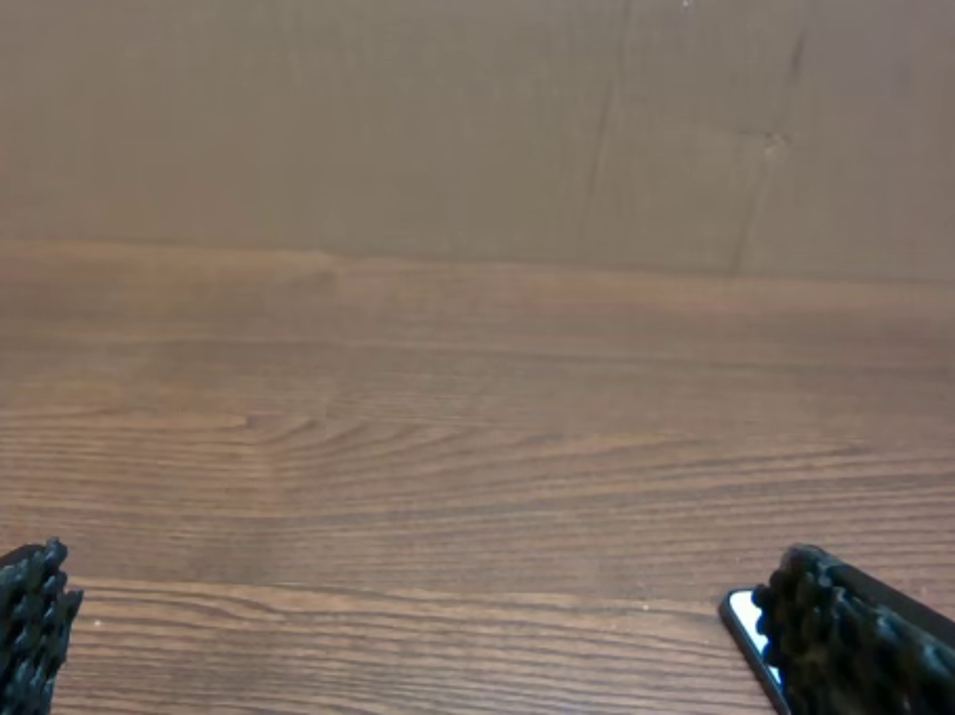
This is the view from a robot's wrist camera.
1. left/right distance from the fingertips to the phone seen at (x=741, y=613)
Right by 14.9 cm
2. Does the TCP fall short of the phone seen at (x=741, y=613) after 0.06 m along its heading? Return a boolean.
True
